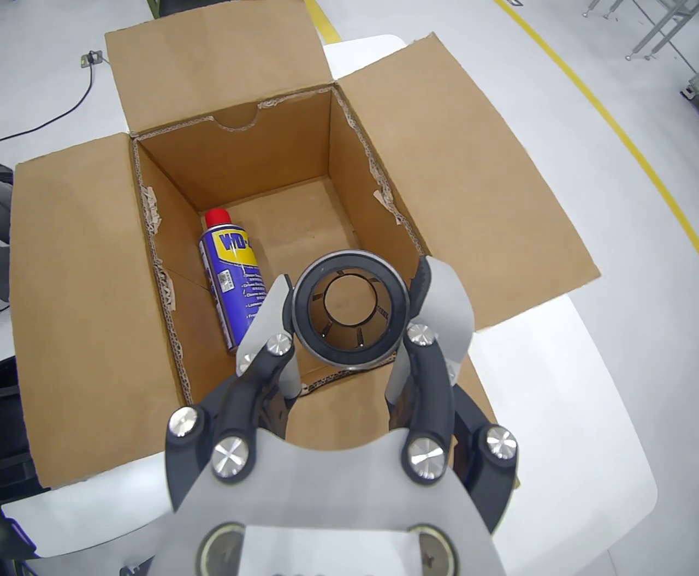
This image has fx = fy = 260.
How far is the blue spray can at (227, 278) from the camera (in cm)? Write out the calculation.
True size ≈ 5.9 cm
Edges: (210, 283), (259, 270)
Apparent size = √((259 - 210)² + (283 - 270)²) = 51 px
Depth = focal length × true size / apparent size = 260 × 5.9 / 51 = 30.1 cm
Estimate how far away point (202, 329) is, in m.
0.254
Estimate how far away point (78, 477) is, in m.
0.161
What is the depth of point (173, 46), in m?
0.256
